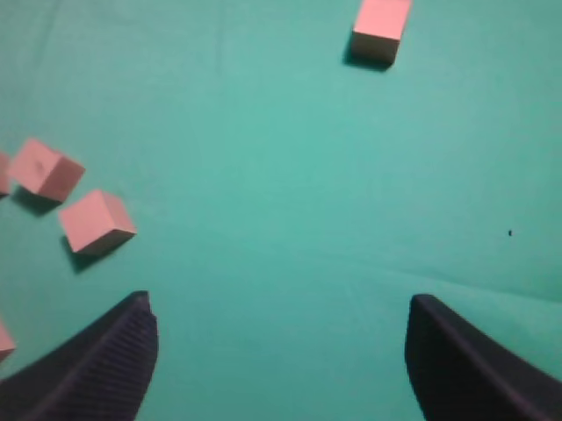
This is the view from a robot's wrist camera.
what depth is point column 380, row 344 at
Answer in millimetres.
About 269 millimetres.

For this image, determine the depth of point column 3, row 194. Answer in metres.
About 0.322 metres.

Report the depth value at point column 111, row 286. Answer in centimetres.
About 29.8 centimetres.

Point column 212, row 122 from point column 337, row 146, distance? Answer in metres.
About 0.093 metres.

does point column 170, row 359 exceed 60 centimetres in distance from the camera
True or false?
False.

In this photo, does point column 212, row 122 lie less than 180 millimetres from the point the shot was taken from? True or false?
False.

